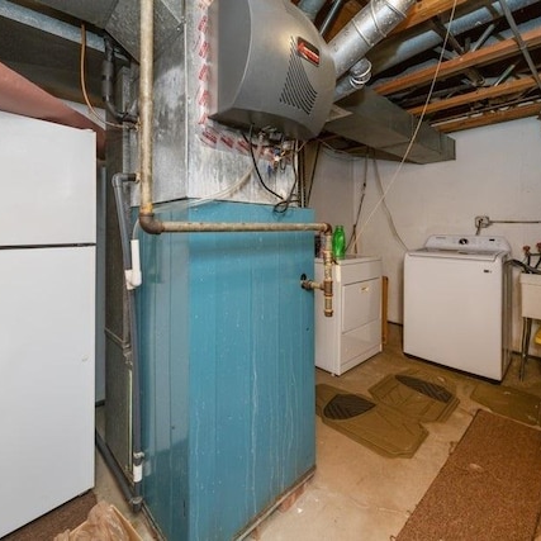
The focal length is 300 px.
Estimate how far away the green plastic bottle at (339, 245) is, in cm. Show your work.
Edge pixels: (338, 225), (338, 260)
True size ≈ 33.6 cm
Size in the image = 260 − 225 = 35 px
Depth = focal length × true size / size in the image = 300 × 33.6 / 35 = 288.0 cm
